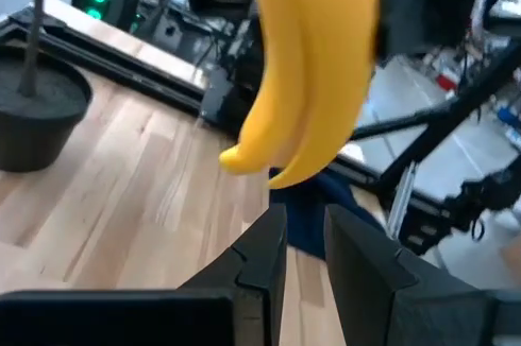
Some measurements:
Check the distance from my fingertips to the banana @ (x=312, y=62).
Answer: Approx. 5.0 cm.
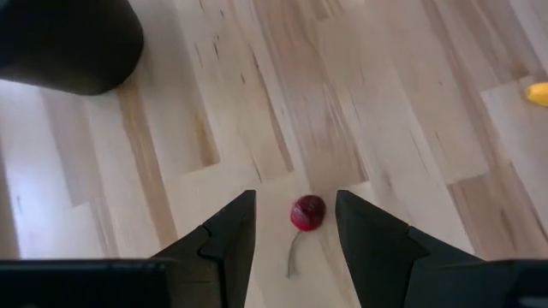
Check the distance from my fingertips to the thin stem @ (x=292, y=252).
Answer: Approx. 8.4 cm.
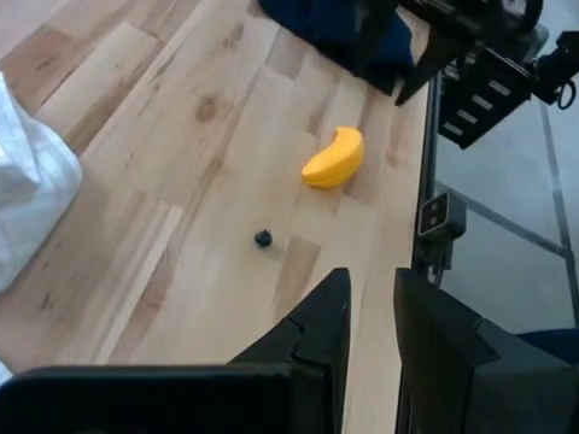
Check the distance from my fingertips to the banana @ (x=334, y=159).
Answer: Approx. 29.6 cm.
